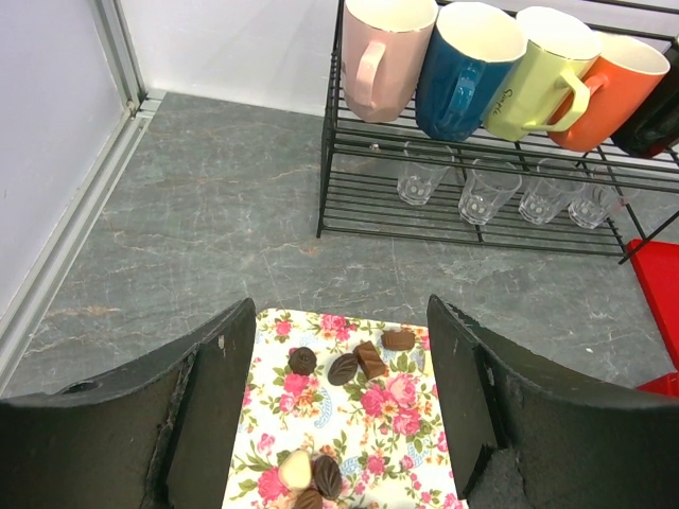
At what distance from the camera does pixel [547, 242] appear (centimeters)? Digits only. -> 57.3
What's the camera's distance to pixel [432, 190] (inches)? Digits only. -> 21.9
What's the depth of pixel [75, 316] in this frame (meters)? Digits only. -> 0.423
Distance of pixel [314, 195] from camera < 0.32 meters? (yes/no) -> No
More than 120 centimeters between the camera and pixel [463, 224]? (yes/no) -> No
